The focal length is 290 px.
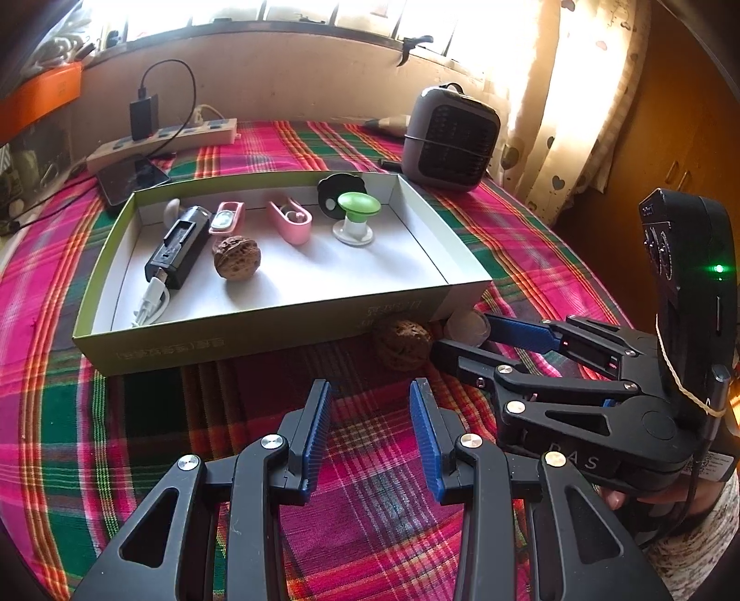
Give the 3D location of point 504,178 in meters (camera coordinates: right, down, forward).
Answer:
(0.267, -0.270, 0.473)

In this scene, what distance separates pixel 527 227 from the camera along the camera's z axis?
0.353 metres

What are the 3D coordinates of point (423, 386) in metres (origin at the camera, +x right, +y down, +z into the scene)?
(0.021, 0.029, 0.110)

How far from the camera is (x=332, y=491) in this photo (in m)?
0.107

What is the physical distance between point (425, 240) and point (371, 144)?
0.973 feet

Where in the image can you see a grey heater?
[451, 139]

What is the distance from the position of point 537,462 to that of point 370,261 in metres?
0.171

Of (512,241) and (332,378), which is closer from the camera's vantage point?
(332,378)

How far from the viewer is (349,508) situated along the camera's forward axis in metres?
0.104

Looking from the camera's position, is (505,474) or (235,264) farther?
(235,264)

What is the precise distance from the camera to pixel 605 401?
0.085 meters

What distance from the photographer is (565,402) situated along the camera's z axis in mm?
94

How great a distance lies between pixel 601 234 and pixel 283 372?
3.539ft

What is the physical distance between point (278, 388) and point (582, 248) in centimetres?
109.3

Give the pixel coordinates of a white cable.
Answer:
(153, 297)

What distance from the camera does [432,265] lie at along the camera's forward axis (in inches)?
8.79

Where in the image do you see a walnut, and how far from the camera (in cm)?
(237, 258), 15.3 cm

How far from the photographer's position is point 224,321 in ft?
0.366

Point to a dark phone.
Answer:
[134, 178]

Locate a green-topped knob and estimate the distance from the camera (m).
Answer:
(357, 217), 0.205 m

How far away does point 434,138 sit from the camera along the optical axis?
0.927 feet

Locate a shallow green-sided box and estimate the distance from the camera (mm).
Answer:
(259,333), 126 mm
